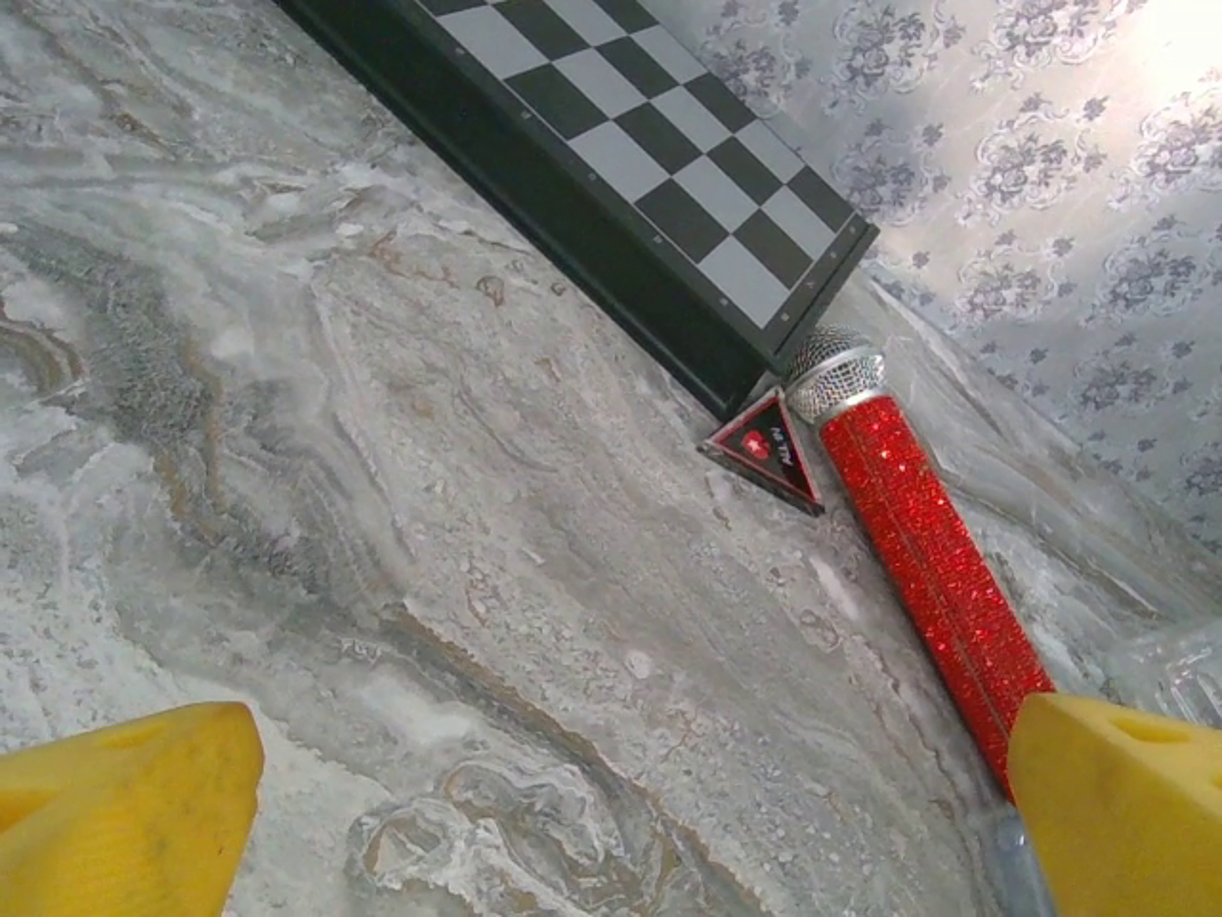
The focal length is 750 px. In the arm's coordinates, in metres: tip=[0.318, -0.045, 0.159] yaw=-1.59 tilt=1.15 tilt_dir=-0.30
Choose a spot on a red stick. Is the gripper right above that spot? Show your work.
Red stick: at (927, 554)
Going straight down, the gripper lands at: (346, 868)
Offset right in the image ≈ 0.214 m
Offset up in the image ≈ 0.133 m
Image right, in the arm's axes = (cos(yaw), sin(yaw)) = (cos(-1.59), sin(-1.59)) = (-0.019, -1.000)
Image up, in the arm's axes = (-sin(yaw), cos(yaw)) = (1.000, -0.019)
Move = offset right · image right + offset up · image up = 0.214 · (-0.019, -1.000) + 0.133 · (1.000, -0.019) = (0.129, -0.217) m
Goal = tip + move = (0.318, -0.045) + (0.129, -0.217) = (0.447, -0.262) m
Length of the move = √(0.129² + (-0.217)²) = 0.252 m
Lined up (within 0.02 m)? 0.252 ≥ 0.02, so no
